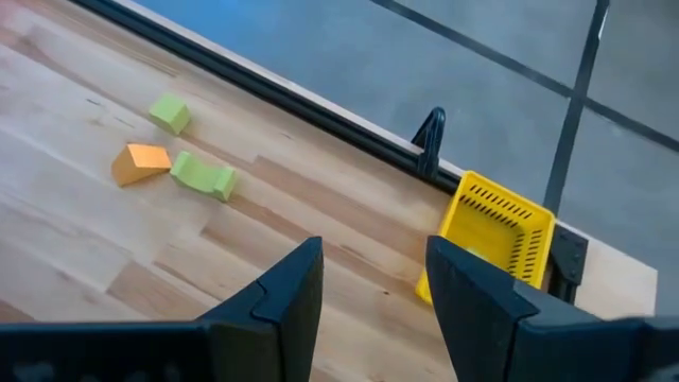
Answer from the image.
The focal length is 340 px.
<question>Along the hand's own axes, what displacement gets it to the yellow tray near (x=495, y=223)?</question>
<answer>Right 176 mm, then down 130 mm, then forward 290 mm.</answer>
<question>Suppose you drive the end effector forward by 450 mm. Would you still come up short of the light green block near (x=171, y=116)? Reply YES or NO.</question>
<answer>NO.</answer>
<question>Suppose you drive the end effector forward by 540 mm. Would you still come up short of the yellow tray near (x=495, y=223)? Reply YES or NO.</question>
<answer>NO.</answer>
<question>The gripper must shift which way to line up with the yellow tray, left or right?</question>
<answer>Right.</answer>
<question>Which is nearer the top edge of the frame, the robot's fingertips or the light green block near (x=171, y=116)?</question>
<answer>The light green block near (x=171, y=116).</answer>
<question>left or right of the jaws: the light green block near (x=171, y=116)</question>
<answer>Left.</answer>
